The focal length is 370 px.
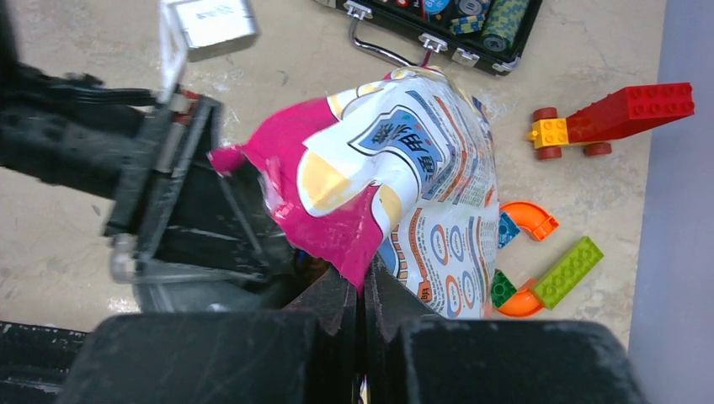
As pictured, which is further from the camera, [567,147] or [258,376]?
[567,147]

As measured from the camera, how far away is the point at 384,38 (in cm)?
45.3

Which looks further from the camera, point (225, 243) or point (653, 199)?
point (653, 199)

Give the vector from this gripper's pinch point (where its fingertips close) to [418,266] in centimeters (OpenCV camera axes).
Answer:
(2.5, -0.1, 0.5)

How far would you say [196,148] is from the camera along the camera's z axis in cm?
21.0

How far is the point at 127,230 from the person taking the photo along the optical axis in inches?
7.60

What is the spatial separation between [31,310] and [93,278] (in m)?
0.076

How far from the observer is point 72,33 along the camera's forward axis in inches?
17.05

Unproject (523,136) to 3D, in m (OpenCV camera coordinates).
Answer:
(0.201, -0.089, 0.459)

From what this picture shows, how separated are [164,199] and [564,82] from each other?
1.570ft

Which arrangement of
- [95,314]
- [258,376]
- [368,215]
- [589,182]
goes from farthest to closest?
[589,182], [95,314], [368,215], [258,376]

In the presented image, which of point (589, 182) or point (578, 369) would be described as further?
point (589, 182)

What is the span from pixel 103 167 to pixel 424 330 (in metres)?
0.217

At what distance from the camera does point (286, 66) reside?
44.6 cm

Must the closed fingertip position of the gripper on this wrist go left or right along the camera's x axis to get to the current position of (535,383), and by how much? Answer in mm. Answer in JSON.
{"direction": "right", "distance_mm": 16}

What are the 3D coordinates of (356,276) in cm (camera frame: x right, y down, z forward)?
(-0.2, 2.0, 10.5)

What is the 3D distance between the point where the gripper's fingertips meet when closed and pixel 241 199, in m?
0.119

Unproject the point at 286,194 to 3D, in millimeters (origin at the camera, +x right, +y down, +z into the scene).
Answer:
(-26, -4, 122)

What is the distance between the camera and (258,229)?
242mm

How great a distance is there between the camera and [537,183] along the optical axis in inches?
17.99

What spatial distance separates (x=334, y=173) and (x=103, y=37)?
476mm

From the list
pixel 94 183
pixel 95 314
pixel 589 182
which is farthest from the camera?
pixel 589 182

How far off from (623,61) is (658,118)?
0.585ft

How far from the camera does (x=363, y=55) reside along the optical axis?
0.452m

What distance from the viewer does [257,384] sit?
30 mm

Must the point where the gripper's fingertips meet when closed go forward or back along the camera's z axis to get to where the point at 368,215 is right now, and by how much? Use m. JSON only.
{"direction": "back", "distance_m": 0.029}

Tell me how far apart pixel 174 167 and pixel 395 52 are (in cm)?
33.4
